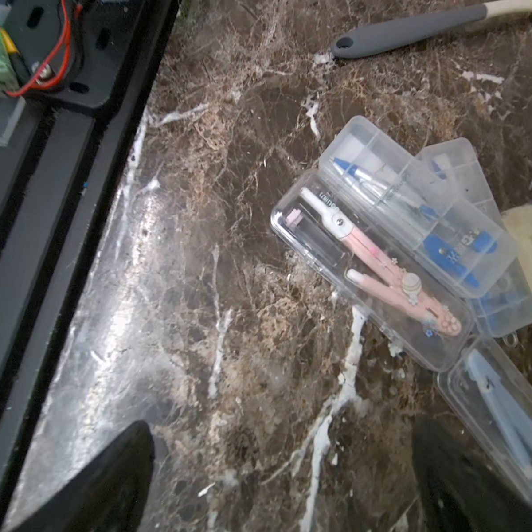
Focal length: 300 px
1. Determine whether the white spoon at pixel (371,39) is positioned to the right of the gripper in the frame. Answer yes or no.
Yes.
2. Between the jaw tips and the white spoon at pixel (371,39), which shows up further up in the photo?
The white spoon at pixel (371,39).
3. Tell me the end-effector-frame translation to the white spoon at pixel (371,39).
66 millimetres to the right, 128 millimetres up and 205 millimetres forward.
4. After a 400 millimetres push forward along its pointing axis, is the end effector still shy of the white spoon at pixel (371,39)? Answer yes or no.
No.
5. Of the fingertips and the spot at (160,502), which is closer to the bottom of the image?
The spot at (160,502).
